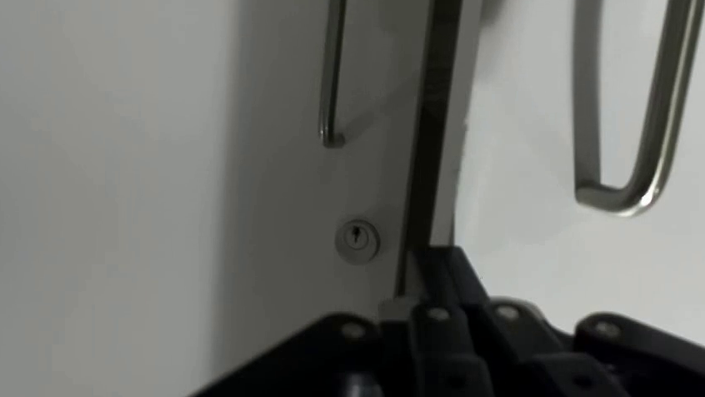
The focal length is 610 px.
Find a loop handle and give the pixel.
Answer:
(671, 86)

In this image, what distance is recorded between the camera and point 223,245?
0.341 metres

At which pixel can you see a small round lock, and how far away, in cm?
[360, 243], 32.3 cm

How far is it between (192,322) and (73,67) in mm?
159

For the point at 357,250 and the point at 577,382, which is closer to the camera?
the point at 577,382

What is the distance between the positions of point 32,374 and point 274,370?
34.4cm

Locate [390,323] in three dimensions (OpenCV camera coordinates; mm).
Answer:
(8, 27, 131)

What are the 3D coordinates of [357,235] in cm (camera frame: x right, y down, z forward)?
(0.2, 2.0, 32.4)

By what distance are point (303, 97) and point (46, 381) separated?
0.247m

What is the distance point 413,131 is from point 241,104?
9.2 cm

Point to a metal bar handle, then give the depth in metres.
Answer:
[334, 33], 0.299 metres

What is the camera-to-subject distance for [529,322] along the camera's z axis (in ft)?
0.412

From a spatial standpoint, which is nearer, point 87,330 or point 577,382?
point 577,382

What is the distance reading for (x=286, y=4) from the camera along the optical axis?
0.313 m

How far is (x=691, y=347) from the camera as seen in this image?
11.7 centimetres

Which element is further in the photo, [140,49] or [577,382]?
[140,49]

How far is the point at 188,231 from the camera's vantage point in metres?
0.343

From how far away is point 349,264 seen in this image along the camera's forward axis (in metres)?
0.329

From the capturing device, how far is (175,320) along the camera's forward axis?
35.4cm

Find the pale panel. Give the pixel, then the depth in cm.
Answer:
(53,186), 35.3 cm

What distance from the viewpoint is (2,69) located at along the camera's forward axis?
0.346m
